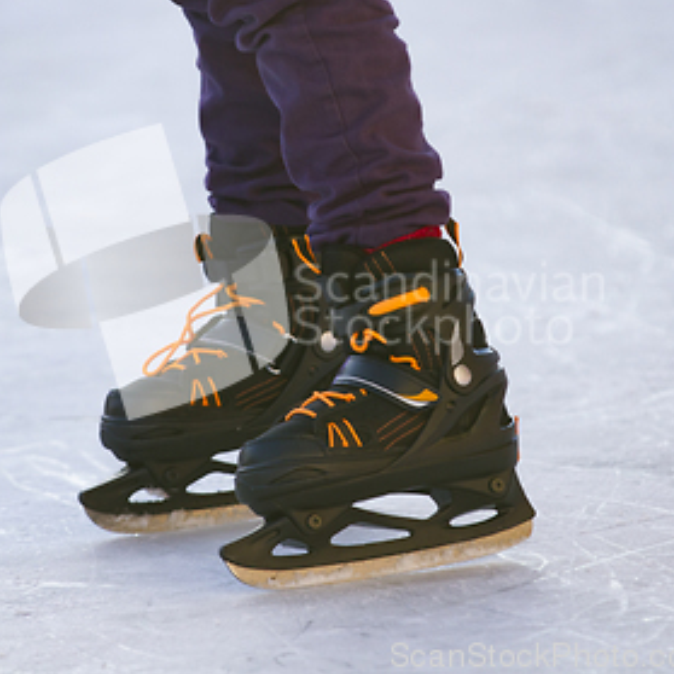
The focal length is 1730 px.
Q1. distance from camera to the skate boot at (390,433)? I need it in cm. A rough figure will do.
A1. Estimated at 153 centimetres.

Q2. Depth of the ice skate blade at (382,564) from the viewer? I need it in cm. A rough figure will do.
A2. Estimated at 150 centimetres.

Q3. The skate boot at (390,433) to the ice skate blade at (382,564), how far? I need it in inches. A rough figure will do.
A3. Just about 4 inches.

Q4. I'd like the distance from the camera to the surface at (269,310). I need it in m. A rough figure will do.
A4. Approximately 1.71 metres.

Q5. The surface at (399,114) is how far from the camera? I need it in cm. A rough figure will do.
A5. Estimated at 154 centimetres.

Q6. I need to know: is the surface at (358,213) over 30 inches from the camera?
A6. Yes

